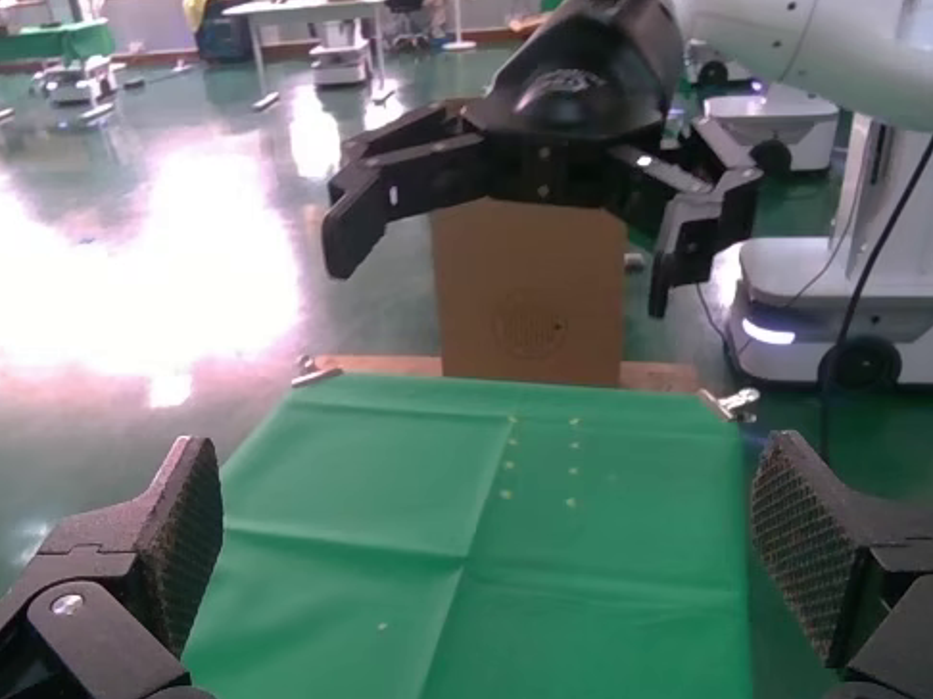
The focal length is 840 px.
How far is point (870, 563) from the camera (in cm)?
11.7
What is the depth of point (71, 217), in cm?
337.3
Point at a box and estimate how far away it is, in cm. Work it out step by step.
Location: (528, 258)
Endpoints: (436, 286), (623, 298)
Span in the image = √((623 − 436)² + (298 − 286)²) = 187 px
Real span ≈ 36.1 cm
Distance from the camera = focal length × real span ÷ span in the image = 840 × 36.1 ÷ 187 = 162.2 cm
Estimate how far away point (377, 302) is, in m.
2.665
